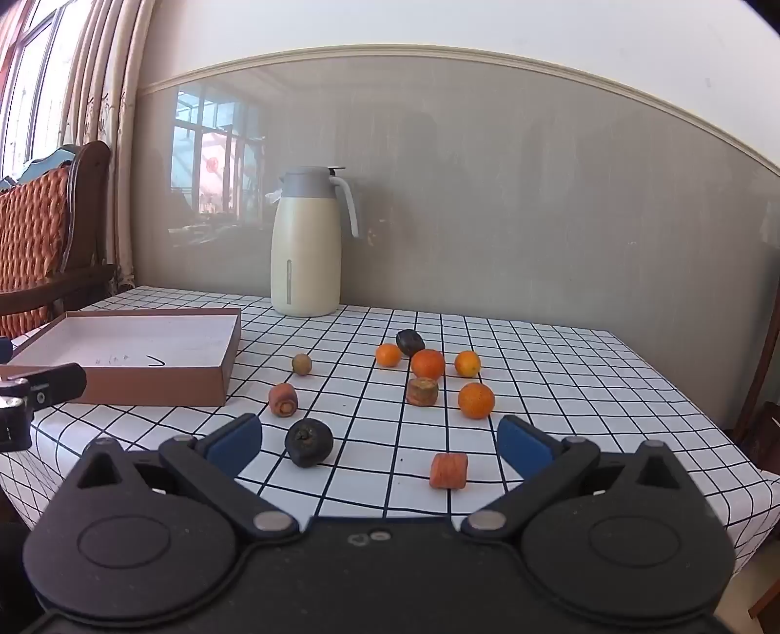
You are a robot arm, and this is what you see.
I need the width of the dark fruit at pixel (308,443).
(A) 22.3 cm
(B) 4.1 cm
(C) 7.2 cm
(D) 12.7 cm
(B)
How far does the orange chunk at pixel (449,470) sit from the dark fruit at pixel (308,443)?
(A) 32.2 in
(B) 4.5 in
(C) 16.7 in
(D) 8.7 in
(B)
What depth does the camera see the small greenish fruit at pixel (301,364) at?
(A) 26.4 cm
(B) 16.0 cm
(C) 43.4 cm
(C)
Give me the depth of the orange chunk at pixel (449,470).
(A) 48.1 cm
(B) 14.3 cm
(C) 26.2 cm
(C)
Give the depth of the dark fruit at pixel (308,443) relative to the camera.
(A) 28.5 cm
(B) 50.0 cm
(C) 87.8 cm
(A)
